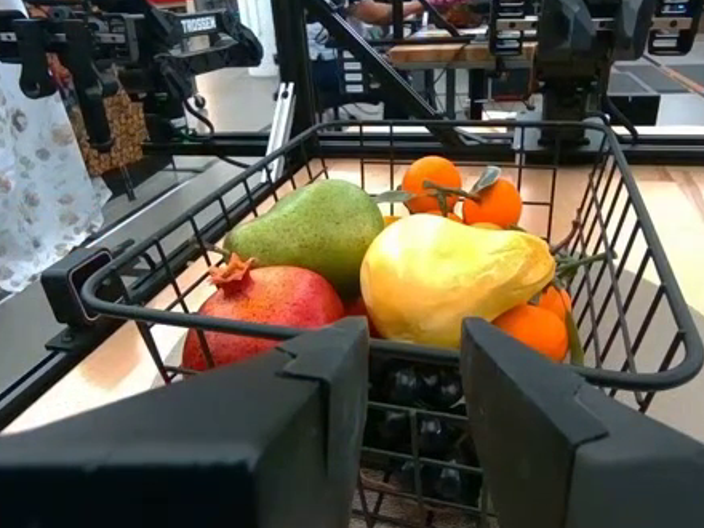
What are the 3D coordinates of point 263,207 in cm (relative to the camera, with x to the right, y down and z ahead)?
(-10.5, -6.8, 62.4)

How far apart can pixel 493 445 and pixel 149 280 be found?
1.409 ft

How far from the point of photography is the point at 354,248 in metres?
0.278

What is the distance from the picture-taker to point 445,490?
0.750ft

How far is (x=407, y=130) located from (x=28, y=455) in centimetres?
75.3

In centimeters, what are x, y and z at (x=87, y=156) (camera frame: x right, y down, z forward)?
(-145.8, -59.7, 290.0)

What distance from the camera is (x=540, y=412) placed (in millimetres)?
68

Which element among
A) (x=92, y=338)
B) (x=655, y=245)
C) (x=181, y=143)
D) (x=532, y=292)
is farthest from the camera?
(x=181, y=143)

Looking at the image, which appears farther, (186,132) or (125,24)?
(186,132)

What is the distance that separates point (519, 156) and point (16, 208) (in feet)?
8.176

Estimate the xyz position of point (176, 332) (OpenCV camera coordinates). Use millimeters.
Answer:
(-131, 51, 396)

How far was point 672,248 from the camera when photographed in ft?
1.465

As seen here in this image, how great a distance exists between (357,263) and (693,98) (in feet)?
14.008

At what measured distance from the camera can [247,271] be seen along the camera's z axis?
0.746ft

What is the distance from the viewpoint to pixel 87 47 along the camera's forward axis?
2.104 feet

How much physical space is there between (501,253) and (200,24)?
0.840m

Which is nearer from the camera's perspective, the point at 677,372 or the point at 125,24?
the point at 677,372

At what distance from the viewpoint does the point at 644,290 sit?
39.2 centimetres

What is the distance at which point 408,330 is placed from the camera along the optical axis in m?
0.229

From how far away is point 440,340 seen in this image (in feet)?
0.741

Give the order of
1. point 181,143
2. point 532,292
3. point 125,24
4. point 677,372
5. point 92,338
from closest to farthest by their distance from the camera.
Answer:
point 677,372 < point 532,292 < point 92,338 < point 125,24 < point 181,143

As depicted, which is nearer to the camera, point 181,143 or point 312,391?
point 312,391

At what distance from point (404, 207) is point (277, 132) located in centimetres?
37.6
